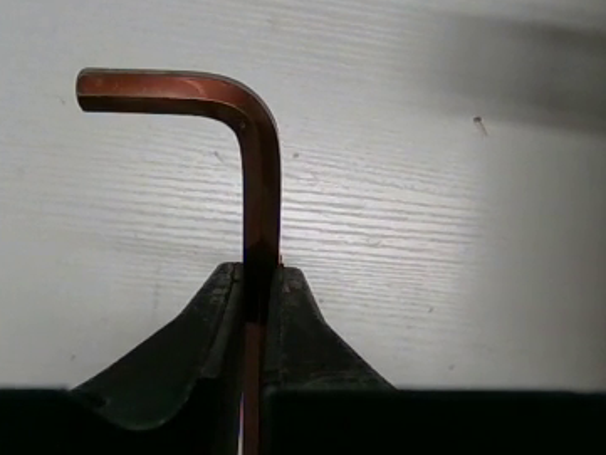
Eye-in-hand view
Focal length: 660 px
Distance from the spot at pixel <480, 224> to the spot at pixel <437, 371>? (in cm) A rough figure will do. Just about 7 centimetres.
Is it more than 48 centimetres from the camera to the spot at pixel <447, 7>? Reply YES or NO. NO
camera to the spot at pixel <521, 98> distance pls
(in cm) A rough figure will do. That's 32 centimetres.
